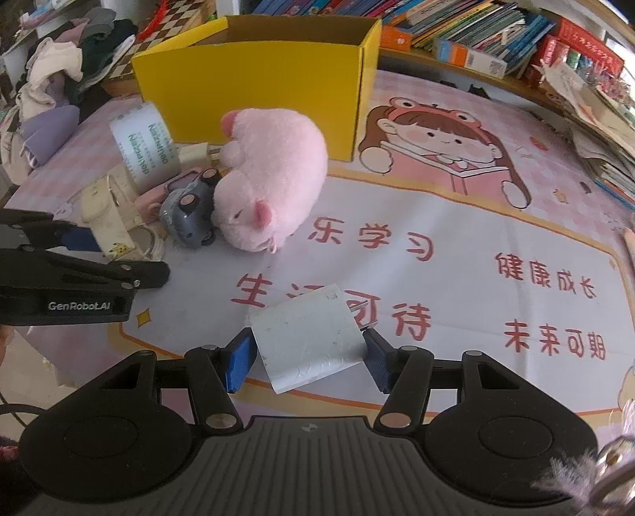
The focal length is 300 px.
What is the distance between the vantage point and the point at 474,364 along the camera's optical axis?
3.06 inches

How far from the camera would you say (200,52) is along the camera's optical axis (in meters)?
0.202

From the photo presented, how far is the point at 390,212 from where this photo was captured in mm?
238

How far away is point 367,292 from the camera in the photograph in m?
0.197

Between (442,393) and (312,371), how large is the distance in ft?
0.301

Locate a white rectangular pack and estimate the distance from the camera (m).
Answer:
(310, 341), 0.126 m

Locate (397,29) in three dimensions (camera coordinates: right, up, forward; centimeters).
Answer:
(16.8, 44.5, 41.0)

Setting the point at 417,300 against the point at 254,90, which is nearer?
the point at 417,300

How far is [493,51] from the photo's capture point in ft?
1.285

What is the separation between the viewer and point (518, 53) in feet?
1.213

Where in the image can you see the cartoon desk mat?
[457,222]

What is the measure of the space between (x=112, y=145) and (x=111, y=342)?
11.57 inches

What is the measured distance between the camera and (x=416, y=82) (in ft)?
1.372

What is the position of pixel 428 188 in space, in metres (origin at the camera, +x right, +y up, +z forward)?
(0.113, 0.071, 0.256)

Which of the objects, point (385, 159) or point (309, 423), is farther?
point (385, 159)

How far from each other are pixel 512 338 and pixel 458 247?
86 millimetres

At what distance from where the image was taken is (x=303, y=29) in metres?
0.326

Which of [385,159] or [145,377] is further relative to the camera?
[385,159]

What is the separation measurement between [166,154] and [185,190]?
0.178 ft
